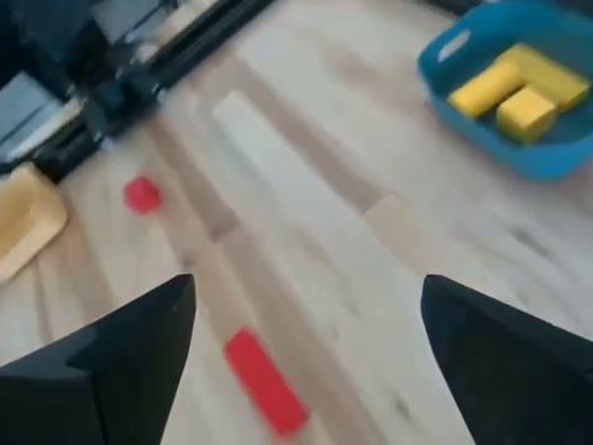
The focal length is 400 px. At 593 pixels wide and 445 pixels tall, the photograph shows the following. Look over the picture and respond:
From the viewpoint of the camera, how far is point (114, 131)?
57.6 centimetres

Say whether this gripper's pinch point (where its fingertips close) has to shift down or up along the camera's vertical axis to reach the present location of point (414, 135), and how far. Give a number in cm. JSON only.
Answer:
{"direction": "up", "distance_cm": 10.6}

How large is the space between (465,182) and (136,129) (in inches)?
18.29

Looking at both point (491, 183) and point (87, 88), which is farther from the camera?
point (87, 88)

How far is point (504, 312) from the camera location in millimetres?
83

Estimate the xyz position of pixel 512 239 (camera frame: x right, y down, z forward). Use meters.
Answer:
(0.169, 0.013, 0.323)

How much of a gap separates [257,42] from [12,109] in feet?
2.116

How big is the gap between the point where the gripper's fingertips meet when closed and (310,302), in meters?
0.253

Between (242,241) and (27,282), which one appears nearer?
(242,241)

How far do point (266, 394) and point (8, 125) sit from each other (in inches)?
35.78

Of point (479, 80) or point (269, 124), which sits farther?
point (269, 124)

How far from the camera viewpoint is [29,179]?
534 mm

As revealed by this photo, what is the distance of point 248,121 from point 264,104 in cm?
3.1

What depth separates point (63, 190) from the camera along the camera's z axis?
0.582 m

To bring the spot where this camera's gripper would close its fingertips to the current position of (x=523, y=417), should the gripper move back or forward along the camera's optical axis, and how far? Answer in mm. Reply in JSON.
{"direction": "back", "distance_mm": 39}

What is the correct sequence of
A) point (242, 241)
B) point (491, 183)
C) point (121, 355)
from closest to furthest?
point (121, 355)
point (491, 183)
point (242, 241)

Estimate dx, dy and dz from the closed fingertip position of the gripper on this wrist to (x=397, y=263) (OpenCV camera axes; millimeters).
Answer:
(82, 16, 237)

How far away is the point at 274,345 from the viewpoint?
1.144 feet

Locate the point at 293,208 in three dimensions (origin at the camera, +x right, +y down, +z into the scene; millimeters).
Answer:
(-4, -14, 413)

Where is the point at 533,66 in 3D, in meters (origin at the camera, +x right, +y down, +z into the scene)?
(0.207, -0.137, 0.361)

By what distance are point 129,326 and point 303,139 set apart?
40.2cm

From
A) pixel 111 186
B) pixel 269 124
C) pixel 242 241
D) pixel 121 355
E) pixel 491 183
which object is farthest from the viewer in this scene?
pixel 111 186

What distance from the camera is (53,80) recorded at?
0.897 m

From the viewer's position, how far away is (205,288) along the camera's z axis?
0.404 m

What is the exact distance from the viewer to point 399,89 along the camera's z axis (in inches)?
17.29

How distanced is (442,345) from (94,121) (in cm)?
61.2

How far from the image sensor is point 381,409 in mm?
296
